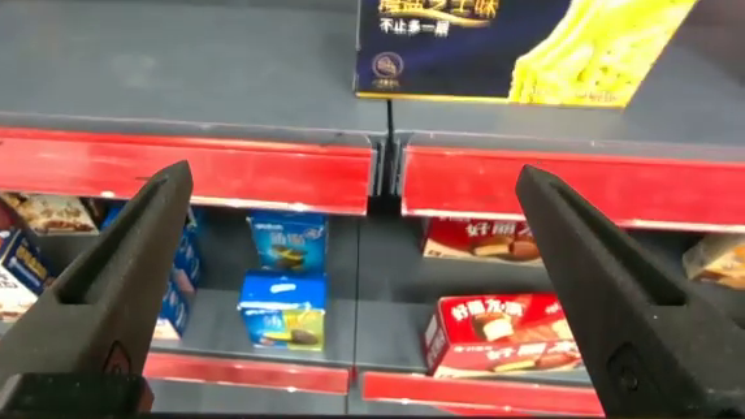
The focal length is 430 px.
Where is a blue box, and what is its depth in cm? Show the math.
Pixel: (281, 307)
Edges: (238, 308), (324, 312)
Apparent size = √((324 − 238)² + (312 − 308)²) = 86 px
Real size ≈ 9.6 cm
Depth = focal length × real size ÷ apparent size = 430 × 9.6 ÷ 86 = 48.0 cm
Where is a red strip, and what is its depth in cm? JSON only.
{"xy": [66, 163], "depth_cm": 25.4}
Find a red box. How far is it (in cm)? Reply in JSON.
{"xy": [492, 333], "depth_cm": 46.8}
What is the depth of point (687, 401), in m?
0.065
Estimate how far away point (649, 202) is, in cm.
23.8
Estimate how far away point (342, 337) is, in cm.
57.0
